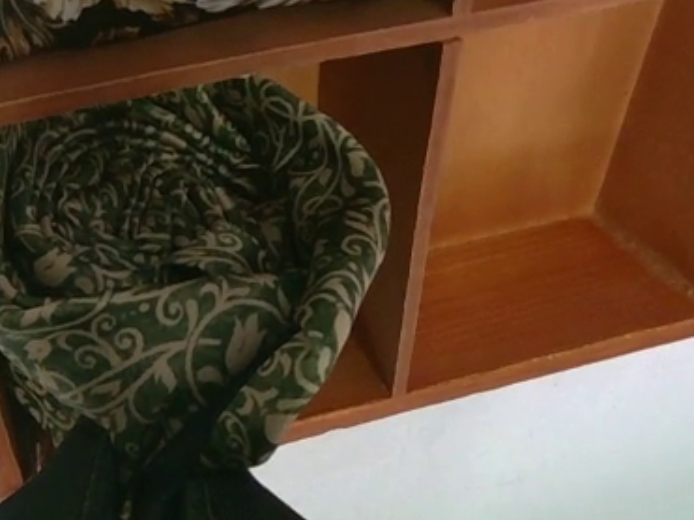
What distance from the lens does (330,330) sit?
4.65 inches

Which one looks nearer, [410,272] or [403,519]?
[410,272]

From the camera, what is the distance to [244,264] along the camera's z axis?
12.8 cm

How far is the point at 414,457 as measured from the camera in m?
0.29

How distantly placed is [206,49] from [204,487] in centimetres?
6.1

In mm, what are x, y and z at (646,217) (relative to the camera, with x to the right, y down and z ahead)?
(73, -10, 228)

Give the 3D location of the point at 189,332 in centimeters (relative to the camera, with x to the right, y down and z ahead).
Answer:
(-2.2, 1.0, 11.1)

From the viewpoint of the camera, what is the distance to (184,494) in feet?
0.33

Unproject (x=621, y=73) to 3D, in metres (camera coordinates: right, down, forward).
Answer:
(0.064, -0.044, 0.218)

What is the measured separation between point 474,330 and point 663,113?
0.07 meters

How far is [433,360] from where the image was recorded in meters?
0.19

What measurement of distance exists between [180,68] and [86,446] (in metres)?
0.06

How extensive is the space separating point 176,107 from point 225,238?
0.03 meters

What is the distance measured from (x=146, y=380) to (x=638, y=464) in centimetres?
29.0

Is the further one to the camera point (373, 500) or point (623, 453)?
point (623, 453)

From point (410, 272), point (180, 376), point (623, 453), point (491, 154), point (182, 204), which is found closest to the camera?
point (180, 376)

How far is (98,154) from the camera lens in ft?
0.44

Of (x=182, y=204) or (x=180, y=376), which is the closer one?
(x=180, y=376)

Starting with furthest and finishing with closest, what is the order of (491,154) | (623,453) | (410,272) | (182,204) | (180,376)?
(623,453) > (491,154) > (410,272) > (182,204) > (180,376)

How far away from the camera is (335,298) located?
119mm

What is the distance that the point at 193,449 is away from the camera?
4.40 inches

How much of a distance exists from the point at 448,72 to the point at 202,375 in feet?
0.20

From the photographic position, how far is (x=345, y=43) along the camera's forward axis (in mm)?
124
